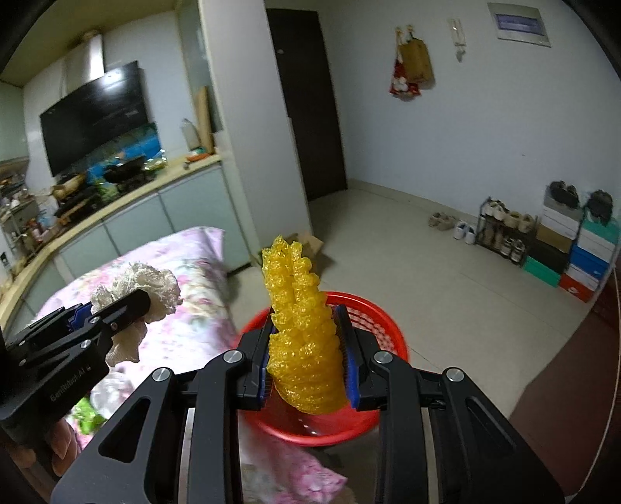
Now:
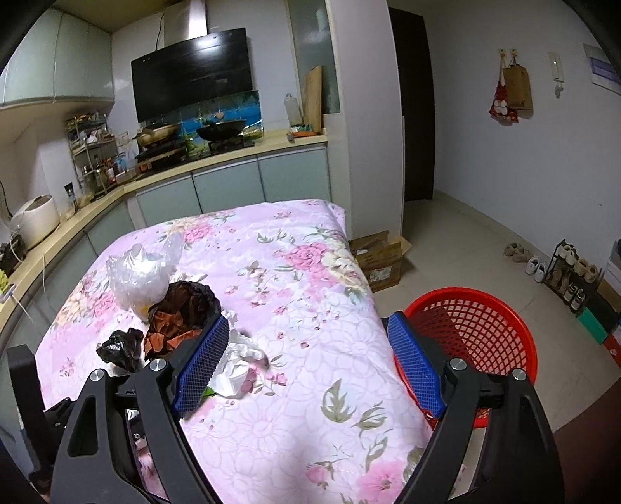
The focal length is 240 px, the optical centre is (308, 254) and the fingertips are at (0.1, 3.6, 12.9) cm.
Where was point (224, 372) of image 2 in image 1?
[108, 402]
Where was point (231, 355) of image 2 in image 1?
[108, 388]
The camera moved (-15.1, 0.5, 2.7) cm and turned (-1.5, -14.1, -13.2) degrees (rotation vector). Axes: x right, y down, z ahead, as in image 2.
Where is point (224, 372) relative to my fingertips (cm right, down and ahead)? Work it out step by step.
In image 1: (108, 402)
Lens distortion: too large to triangulate
Depth by eye ≈ 21.2 cm
Right of the camera ≈ -8.5 cm
Down from the camera ≈ 12.0 cm
Offset = (right, down, depth) − fingertips = (-8.5, 12.0, 21.2) − (0.1, 3.6, 12.9) = (-8.6, 8.4, 8.3) cm
Between the fingers? no
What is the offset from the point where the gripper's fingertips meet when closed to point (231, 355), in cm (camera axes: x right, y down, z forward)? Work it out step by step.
In image 1: (108, 388)
Lens distortion: too large to triangulate
Depth by eye ≈ 21.9 cm
Right of the camera ≈ -7.8 cm
Down from the camera ≈ 10.3 cm
Offset = (right, down, depth) − fingertips = (-7.8, 10.3, 21.9) − (0.1, 3.6, 12.9) = (-7.9, 6.7, 9.0) cm
Between the fingers? no
